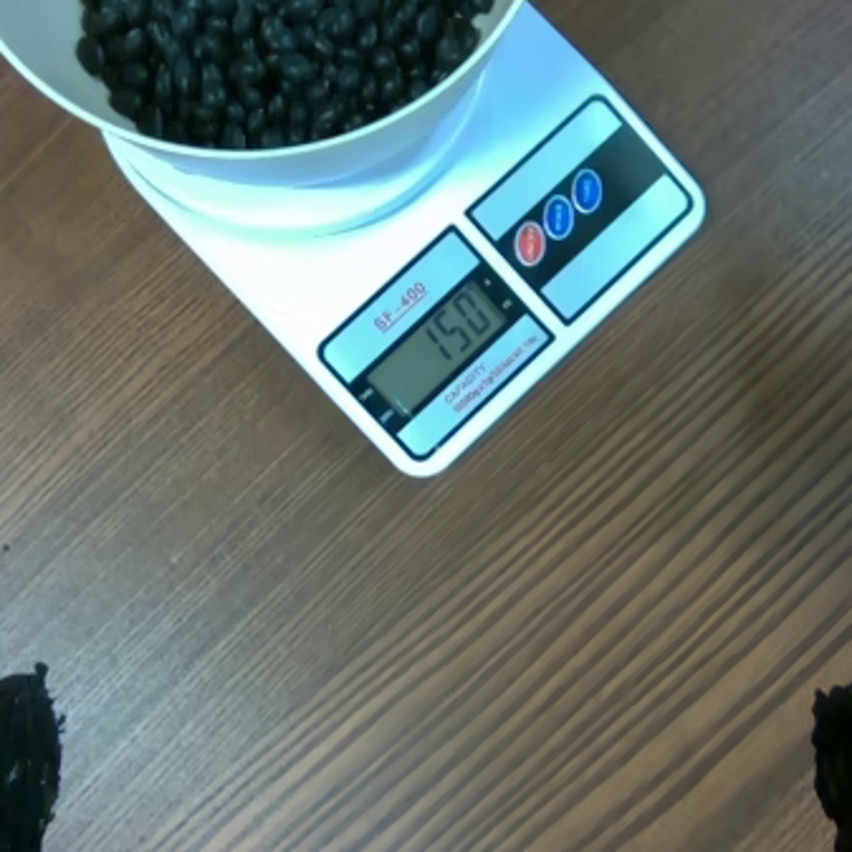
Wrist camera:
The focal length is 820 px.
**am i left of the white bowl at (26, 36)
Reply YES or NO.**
NO

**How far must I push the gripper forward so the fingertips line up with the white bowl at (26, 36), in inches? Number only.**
7.1

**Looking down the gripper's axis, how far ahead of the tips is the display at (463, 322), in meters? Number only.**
0.211

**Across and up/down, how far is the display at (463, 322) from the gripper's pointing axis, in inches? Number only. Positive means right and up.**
[0.1, -0.8]

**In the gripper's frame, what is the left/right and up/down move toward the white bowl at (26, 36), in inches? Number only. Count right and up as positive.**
[-4.7, 2.8]

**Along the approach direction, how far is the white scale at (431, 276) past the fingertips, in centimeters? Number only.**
21.7

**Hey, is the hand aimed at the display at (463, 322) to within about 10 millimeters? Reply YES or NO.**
NO

